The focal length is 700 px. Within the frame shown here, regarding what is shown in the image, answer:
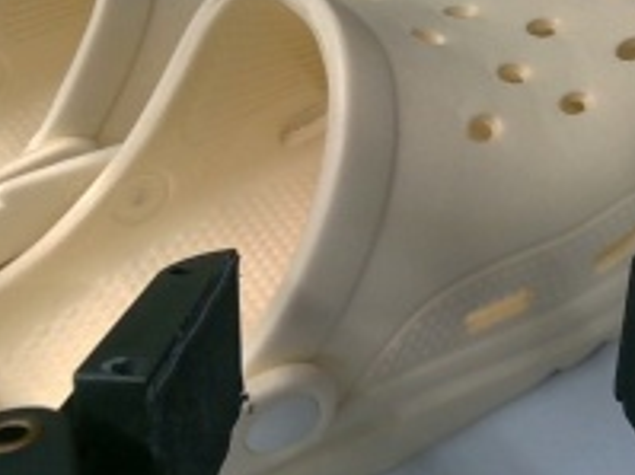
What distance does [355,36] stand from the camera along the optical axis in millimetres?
137

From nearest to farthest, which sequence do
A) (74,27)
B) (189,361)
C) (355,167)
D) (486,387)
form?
(189,361) < (355,167) < (486,387) < (74,27)

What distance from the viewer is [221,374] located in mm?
90

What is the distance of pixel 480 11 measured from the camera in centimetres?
17.5

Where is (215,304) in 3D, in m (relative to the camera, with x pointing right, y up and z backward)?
(-0.013, -0.008, -0.087)

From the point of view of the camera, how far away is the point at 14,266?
0.178 m

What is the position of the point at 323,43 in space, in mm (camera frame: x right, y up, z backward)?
(1, 38, -135)

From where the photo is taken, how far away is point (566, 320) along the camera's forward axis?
0.167 metres

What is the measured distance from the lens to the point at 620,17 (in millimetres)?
170

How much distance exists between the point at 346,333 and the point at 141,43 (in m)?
0.099

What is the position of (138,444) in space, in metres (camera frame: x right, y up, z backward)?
(-0.018, -0.021, -0.070)

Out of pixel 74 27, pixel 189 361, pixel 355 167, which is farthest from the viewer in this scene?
pixel 74 27

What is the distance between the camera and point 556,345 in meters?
0.171

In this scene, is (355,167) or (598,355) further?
(598,355)

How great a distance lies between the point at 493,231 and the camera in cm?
14.4

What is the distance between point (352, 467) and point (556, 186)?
81 mm

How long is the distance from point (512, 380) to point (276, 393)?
0.072 m

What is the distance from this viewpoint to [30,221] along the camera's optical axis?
6.98 inches

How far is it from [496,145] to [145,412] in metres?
0.102

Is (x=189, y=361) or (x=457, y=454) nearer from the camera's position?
(x=189, y=361)

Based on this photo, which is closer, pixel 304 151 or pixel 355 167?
pixel 355 167

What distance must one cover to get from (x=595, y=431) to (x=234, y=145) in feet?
0.398

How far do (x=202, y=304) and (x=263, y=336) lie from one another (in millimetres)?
47
